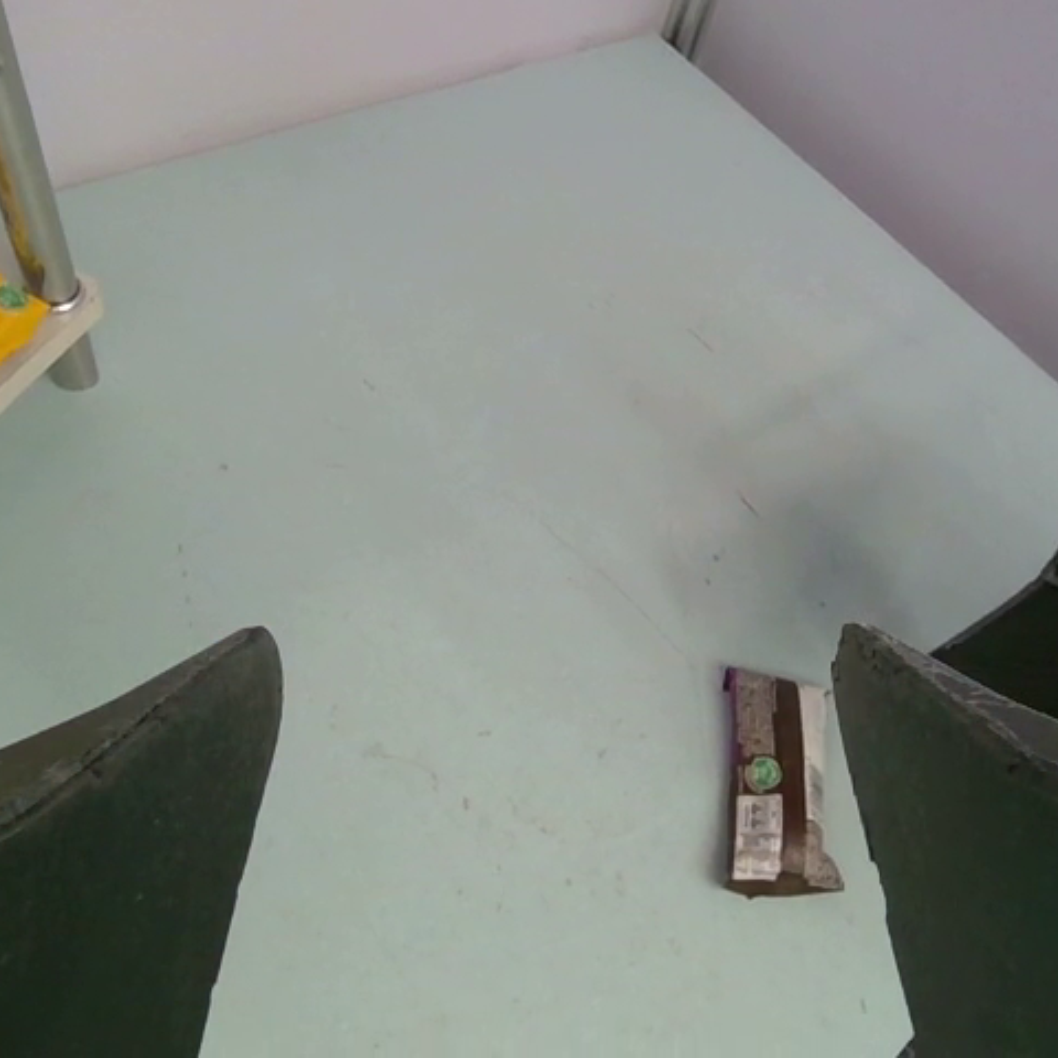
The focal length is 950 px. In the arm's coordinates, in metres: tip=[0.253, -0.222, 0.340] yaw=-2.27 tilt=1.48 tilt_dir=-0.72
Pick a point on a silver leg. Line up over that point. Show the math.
Silver leg: pixel (7, 109)
Spot straight below the gripper: (400, 987)
Gap right in the image ≈ -0.208 m
Gap up in the image ≈ 0.305 m
Image right, in the arm's axes = (cos(yaw), sin(yaw)) = (cos(-2.27), sin(-2.27)) = (-0.644, -0.765)
Image up, in the arm's axes = (-sin(yaw), cos(yaw)) = (0.765, -0.644)
Move = gap right × image right + gap up × image up = -0.208 × (-0.644, -0.765) + 0.305 × (0.765, -0.644) = (0.367, -0.037) m
Target = tip + move = (0.253, -0.222) + (0.367, -0.037) = (0.620, -0.259) m
Distance to move = √(0.367² + (-0.037)²) = 0.369 m
Lined up to begin with (within 0.02 m)? 0.369 ≥ 0.02, so no
